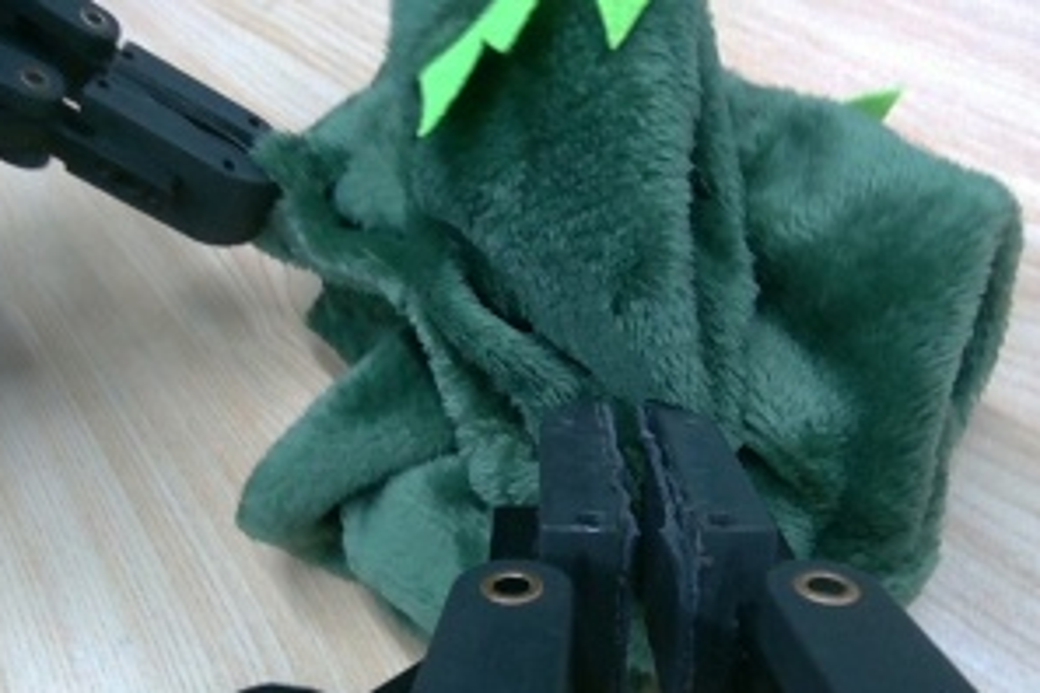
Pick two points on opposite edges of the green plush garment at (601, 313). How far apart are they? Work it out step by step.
True size ≈ 15.3 cm
Opposite edges: (309, 313), (1006, 313)
Size in pixels = 1006 - 309 = 697 px
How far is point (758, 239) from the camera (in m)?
0.123
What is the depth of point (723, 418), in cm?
12.2
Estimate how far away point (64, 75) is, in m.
0.162
